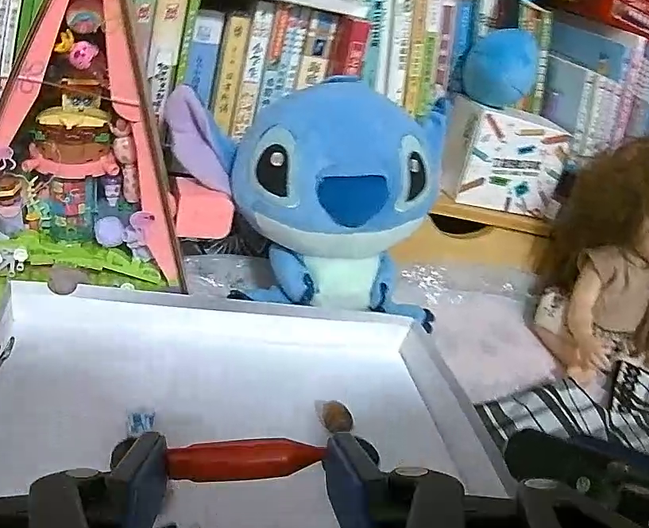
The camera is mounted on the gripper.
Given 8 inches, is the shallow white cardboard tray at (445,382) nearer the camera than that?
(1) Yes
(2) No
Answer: 2
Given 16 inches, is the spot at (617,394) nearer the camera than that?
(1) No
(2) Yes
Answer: 1
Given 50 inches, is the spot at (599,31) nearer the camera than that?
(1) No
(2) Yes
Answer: 2
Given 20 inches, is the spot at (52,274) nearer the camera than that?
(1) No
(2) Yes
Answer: 2
